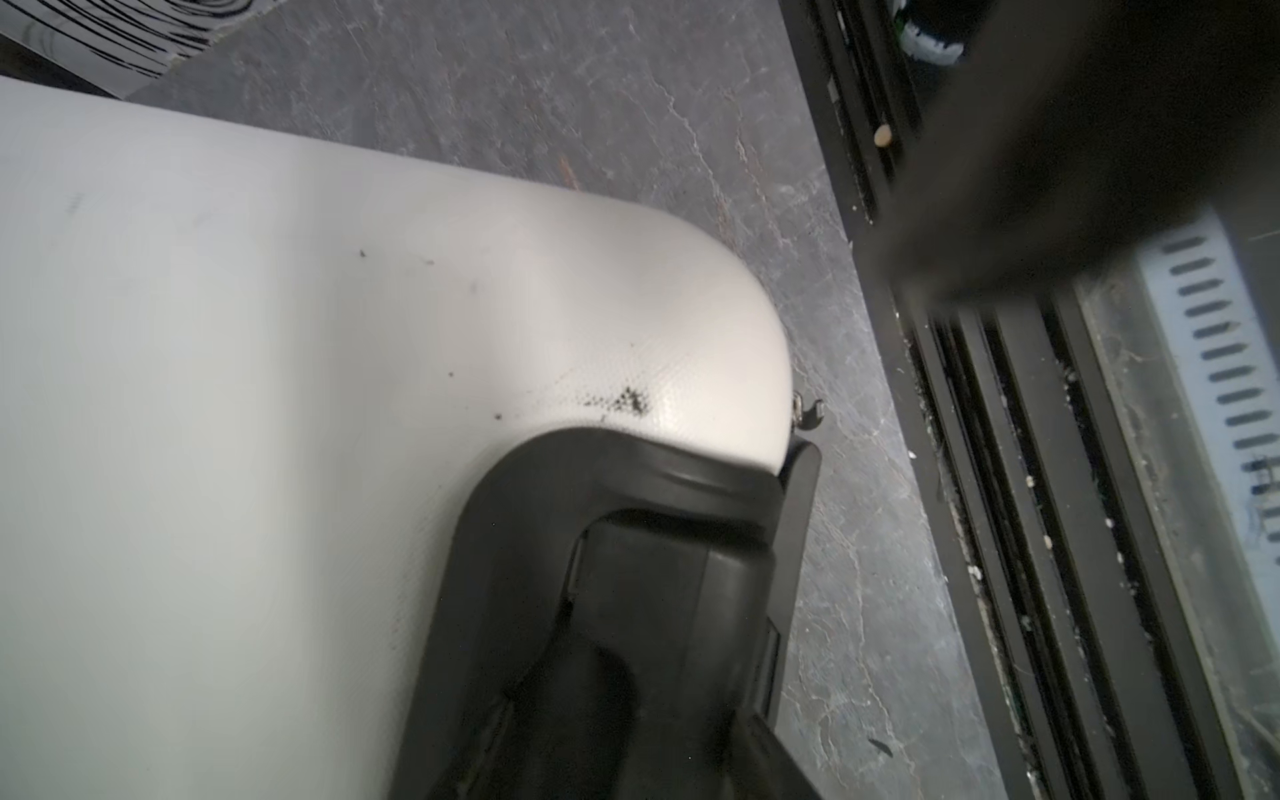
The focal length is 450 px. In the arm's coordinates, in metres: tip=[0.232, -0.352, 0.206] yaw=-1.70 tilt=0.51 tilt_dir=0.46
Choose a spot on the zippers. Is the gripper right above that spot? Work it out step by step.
Zippers: pixel (805, 414)
Spot straight below the gripper: (728, 469)
Gap right in the image ≈ 0.045 m
Gap up in the image ≈ 0.034 m
Image right, in the arm's axes = (cos(yaw), sin(yaw)) = (cos(-1.70), sin(-1.70)) = (-0.129, -0.992)
Image up, in the arm's axes = (-sin(yaw), cos(yaw)) = (0.992, -0.129)
Move = gap right × image right + gap up × image up = 0.045 × (-0.129, -0.992) + 0.034 × (0.992, -0.129) = (0.028, -0.049) m
Target = tip + move = (0.232, -0.352) + (0.028, -0.049) = (0.260, -0.401) m
Distance to move = √(0.028² + (-0.049)²) = 0.056 m
Lined up (within 0.02 m)? 0.056 ≥ 0.02, so no
